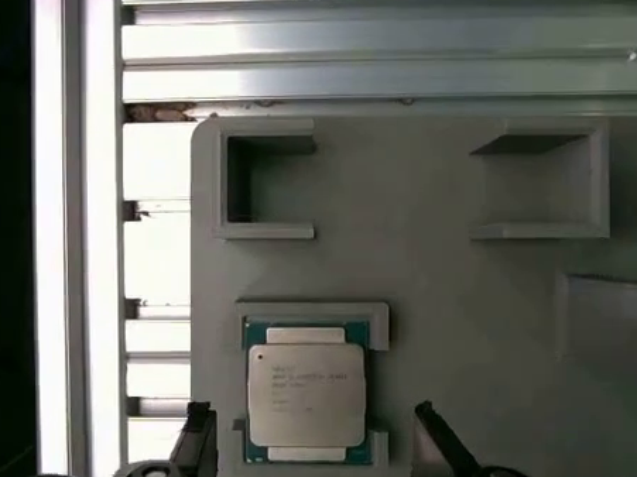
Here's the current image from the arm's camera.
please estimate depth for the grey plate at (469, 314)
21.9 centimetres

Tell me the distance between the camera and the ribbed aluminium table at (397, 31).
22.6 centimetres

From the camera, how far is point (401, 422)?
21.9 centimetres

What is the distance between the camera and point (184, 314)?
22.5 centimetres

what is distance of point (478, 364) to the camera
22.0 centimetres

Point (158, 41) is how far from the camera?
22.3 centimetres

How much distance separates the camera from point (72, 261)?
22.2 centimetres

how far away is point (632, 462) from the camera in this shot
22.2 centimetres

